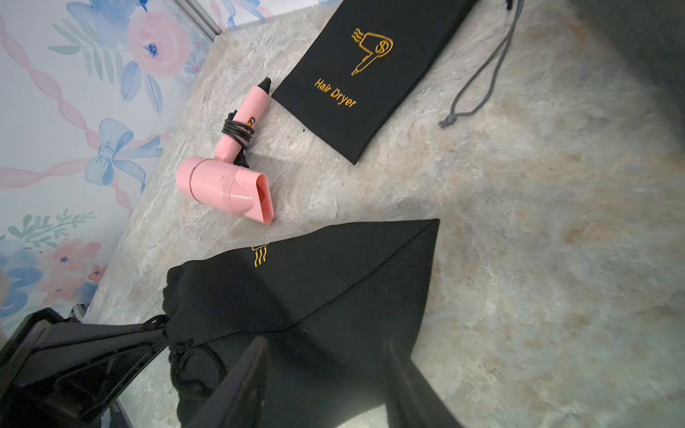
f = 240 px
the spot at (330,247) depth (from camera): 25.9 centimeters
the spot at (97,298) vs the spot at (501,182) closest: the spot at (501,182)
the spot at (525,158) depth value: 22.7 centimeters
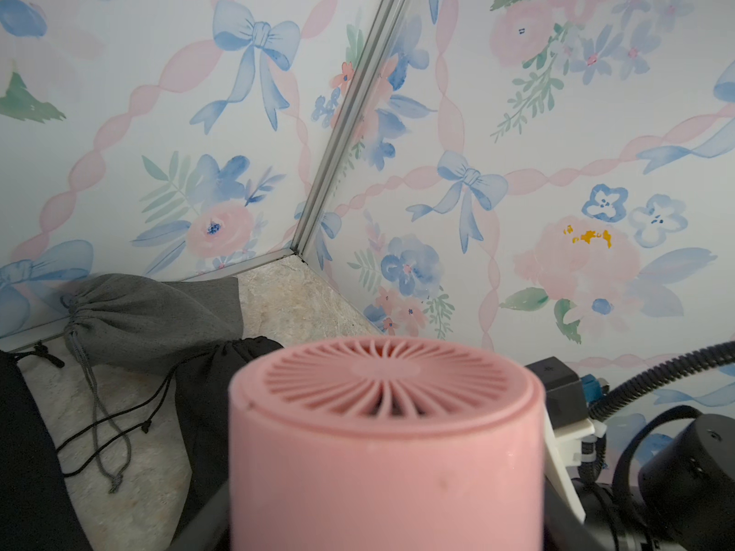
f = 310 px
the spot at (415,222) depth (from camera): 66.6 centimeters
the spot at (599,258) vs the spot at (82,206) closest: the spot at (82,206)
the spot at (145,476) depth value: 35.7 centimeters
